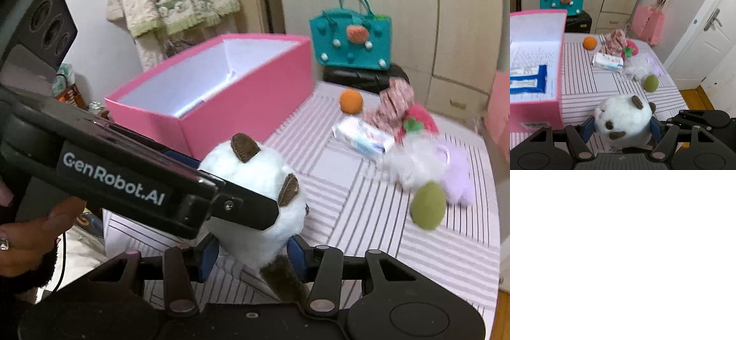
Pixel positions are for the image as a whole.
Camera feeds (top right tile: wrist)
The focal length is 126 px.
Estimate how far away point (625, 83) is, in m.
0.333
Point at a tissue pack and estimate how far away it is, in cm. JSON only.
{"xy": [608, 62], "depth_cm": 32.6}
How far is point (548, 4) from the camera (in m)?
0.560
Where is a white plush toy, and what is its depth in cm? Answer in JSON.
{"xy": [623, 120], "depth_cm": 13.0}
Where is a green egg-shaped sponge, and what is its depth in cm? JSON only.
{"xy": [651, 83], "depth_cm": 32.1}
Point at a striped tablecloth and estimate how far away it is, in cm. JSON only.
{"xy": [579, 79], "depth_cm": 28.8}
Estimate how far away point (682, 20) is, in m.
0.691
